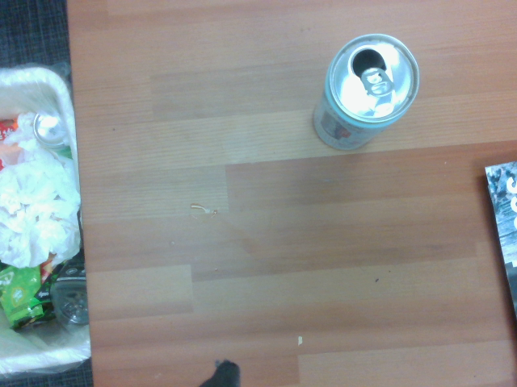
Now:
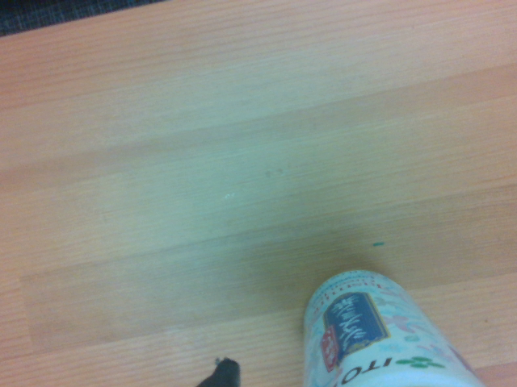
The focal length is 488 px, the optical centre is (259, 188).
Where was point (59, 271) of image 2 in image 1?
[174, 75]
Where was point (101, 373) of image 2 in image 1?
[193, 135]
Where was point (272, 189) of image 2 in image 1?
[303, 40]
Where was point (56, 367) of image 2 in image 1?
[167, 130]
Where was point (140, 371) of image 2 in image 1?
[216, 136]
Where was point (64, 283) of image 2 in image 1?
[176, 82]
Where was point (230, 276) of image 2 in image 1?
[274, 87]
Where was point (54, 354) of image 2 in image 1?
[166, 122]
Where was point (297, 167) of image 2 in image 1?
[319, 29]
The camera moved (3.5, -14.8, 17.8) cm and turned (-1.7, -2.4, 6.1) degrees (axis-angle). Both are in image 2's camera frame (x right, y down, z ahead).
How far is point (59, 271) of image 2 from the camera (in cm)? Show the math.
Match in image 1: (174, 75)
Lens distortion: small
Corrected for the turn = (174, 75) rotated by (1.7, 2.4, -6.1) degrees = (182, 69)
Disparity in y = 69 - 271 = -202 px
Pixels from centre = 69 - 188 = -119 px
Depth = (focal length · move down - pixels from centre · move ahead) / disparity = (488 · (-14.8) - (-119) · 17.8) / (-202) = (-7222.4 - (-2118.2)) / (-202) = -5104.2 / (-202) = 25.3 cm
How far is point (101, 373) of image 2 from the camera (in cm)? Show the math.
Match in image 1: (193, 135)
Lens distortion: small
Corrected for the turn = (193, 135) rotated by (1.7, 2.4, -6.1) degrees = (207, 127)
Disparity in y = 127 - 373 = -246 px
Pixels from centre = 127 - 188 = -61 px
Depth = (focal length · move down - pixels from centre · move ahead) / disparity = (488 · (-14.8) - (-61) · 17.8) / (-246) = (-7222.4 - (-1085.8)) / (-246) = -6136.6 / (-246) = 24.9 cm
